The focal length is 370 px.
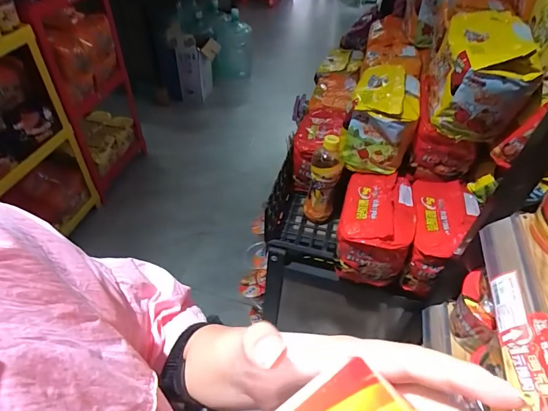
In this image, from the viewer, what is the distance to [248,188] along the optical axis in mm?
2076

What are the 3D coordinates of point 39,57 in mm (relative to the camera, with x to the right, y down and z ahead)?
(-924, -584, 1440)

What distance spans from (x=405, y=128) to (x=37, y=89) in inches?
55.61

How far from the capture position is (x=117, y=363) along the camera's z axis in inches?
8.92

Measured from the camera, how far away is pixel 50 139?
1.430m

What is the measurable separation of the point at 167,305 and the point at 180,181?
1.796 meters

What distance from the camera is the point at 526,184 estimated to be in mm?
485

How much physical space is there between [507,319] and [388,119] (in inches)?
15.29

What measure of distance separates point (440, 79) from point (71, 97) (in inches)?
59.19

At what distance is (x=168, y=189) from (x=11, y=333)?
6.322 ft

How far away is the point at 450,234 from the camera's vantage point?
660mm

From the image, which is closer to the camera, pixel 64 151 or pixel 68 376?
pixel 68 376

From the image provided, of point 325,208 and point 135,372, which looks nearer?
point 135,372

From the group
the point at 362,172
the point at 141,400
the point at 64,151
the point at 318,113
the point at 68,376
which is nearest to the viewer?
the point at 68,376

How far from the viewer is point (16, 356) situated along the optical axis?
0.169m

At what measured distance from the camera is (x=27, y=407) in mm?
165

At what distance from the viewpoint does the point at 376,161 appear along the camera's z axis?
749 millimetres

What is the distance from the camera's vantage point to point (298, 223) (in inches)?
33.67

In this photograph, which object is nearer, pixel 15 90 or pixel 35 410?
pixel 35 410

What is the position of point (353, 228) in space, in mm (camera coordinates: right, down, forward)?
(148, 43, 683)

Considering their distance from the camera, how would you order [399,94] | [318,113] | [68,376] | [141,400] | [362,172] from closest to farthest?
[68,376] < [141,400] < [399,94] < [362,172] < [318,113]

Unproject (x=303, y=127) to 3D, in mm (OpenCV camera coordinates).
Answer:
(73, -189, 889)

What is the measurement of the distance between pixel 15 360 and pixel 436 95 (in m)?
0.716
